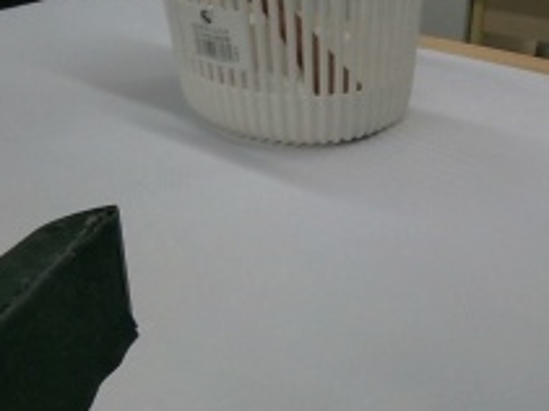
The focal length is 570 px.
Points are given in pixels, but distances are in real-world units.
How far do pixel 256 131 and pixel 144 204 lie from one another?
7.4 cm

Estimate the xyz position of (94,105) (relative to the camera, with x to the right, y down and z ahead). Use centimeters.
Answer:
(-11.5, -6.5, 37.9)

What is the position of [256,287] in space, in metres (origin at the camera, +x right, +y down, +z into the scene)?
(-0.006, 0.031, 0.221)

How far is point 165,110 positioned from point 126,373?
0.214 metres

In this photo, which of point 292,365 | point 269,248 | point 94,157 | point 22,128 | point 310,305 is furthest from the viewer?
point 22,128

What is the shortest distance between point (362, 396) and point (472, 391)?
1.35 inches

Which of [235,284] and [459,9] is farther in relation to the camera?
[459,9]

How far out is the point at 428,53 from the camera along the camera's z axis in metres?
0.439

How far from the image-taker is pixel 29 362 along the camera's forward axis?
0.227ft

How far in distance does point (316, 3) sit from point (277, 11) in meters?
0.019

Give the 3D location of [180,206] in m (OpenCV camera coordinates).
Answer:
(-0.043, 0.000, 0.272)

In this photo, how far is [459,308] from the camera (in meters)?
0.203

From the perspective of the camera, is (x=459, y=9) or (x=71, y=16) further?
(x=459, y=9)

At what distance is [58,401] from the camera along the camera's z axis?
7.5 centimetres

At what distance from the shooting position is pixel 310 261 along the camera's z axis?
23.1cm

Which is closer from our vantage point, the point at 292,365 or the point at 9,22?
the point at 292,365

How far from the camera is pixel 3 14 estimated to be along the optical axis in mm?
588

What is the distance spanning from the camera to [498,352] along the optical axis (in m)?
0.184

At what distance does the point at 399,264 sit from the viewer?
0.226 m

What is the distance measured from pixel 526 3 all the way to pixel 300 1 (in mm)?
1296

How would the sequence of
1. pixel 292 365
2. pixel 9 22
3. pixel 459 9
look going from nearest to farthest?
pixel 292 365, pixel 9 22, pixel 459 9

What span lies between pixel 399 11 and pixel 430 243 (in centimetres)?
12.7

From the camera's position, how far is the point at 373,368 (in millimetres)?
183
